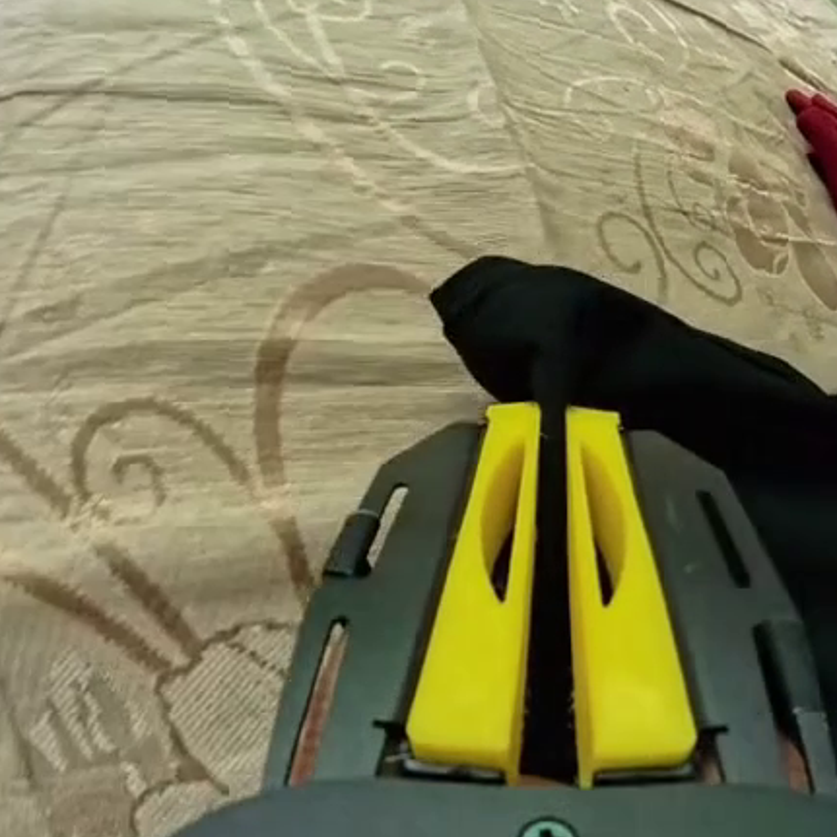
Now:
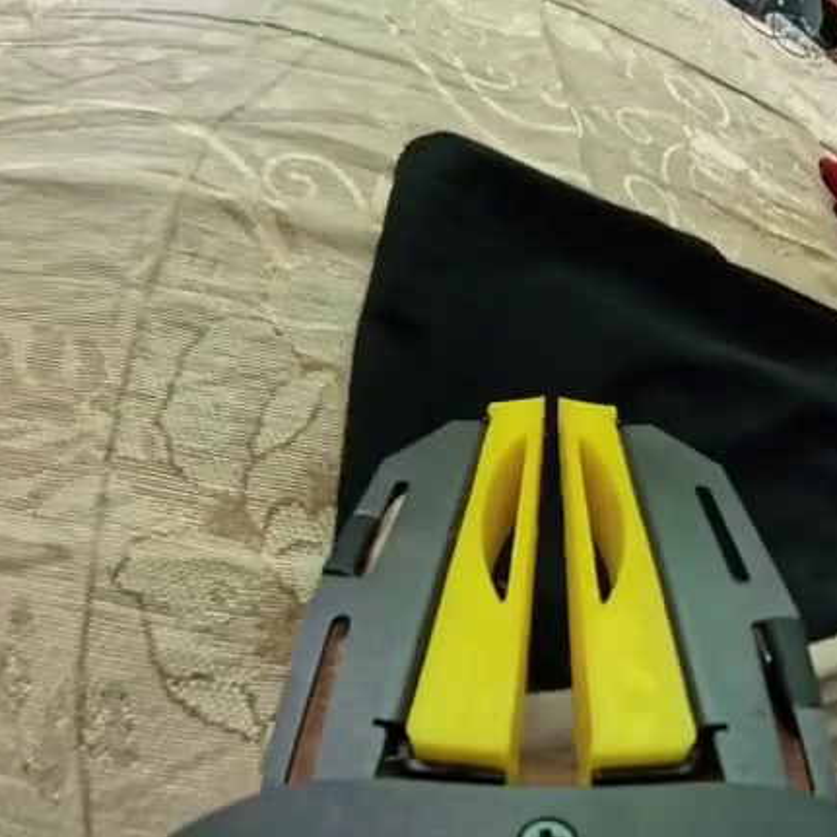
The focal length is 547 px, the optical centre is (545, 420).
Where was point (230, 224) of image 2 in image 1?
[64, 609]
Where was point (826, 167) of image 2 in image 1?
[796, 105]
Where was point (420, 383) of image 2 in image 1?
hidden
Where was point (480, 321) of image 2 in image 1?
hidden
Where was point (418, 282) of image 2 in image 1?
hidden
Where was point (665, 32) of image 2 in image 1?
out of view
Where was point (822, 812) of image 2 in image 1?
on the gripper
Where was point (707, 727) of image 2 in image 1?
on the gripper
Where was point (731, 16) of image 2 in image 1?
out of view
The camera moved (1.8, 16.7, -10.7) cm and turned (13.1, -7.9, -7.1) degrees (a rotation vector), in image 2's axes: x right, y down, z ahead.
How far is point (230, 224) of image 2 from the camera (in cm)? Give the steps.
Same point in image 1: (64, 609)
Lens distortion: too large to triangulate
Depth by eye ~ 23.7 cm
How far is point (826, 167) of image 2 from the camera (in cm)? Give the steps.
Same point in image 1: (796, 105)
Lens distortion: too large to triangulate
Depth by eye ~ 71.0 cm
